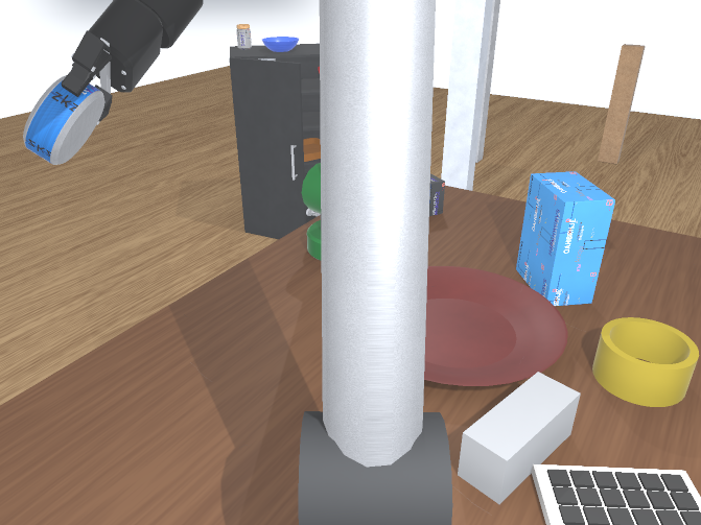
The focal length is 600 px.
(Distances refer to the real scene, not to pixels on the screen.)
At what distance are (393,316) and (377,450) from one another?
8.2cm

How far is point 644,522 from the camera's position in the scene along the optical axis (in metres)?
0.472

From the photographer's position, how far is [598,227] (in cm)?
73.4

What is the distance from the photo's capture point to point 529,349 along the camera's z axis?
684mm

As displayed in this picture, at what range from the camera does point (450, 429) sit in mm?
584

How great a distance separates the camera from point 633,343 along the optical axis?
679 millimetres

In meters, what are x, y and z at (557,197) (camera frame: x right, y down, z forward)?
(0.250, -0.078, 0.731)

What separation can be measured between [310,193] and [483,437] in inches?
18.58

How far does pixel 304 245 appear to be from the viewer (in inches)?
36.85

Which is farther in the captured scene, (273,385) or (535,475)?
(273,385)

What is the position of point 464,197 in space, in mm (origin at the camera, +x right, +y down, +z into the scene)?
(210, -120, 1112)

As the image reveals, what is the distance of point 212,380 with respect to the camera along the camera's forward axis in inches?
25.45

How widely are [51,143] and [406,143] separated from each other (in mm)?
377

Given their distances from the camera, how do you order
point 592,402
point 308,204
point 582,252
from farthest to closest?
point 308,204
point 582,252
point 592,402

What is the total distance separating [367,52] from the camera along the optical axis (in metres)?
0.308

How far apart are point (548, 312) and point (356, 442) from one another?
0.449m

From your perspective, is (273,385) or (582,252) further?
(582,252)
